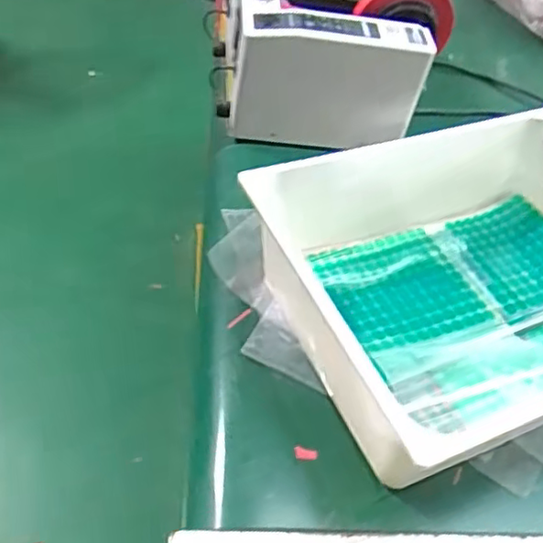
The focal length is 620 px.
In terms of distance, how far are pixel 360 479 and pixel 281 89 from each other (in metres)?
0.425

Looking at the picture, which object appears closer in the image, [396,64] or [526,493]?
[526,493]

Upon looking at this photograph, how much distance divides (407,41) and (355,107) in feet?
0.296

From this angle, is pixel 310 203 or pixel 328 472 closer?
pixel 328 472

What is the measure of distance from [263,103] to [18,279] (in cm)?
109.6

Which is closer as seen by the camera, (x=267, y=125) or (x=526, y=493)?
(x=526, y=493)

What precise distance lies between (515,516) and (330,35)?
48.5 centimetres

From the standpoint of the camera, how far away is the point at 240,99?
0.708 m

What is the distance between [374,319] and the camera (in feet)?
1.869

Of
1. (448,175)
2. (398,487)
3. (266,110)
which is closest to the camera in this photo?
(398,487)

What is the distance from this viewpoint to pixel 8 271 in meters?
1.584

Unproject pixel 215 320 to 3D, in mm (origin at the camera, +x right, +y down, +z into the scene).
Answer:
(-51, 45, 572)

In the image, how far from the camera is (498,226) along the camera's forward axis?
26.43 inches

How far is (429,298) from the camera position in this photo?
1.942 feet

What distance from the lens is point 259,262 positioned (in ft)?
2.015

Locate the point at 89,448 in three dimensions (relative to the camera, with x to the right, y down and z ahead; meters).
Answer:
(-0.367, 0.356, 1.262)

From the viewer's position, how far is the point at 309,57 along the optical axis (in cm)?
66.8

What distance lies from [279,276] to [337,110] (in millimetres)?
235

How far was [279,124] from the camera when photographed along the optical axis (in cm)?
73.2

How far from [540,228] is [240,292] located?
329mm

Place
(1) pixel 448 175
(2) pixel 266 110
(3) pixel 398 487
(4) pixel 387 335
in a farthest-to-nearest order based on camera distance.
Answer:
(2) pixel 266 110
(1) pixel 448 175
(4) pixel 387 335
(3) pixel 398 487

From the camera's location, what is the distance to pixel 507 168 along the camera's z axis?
677 millimetres

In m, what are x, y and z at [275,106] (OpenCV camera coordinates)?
(0.004, -0.190, 0.716)
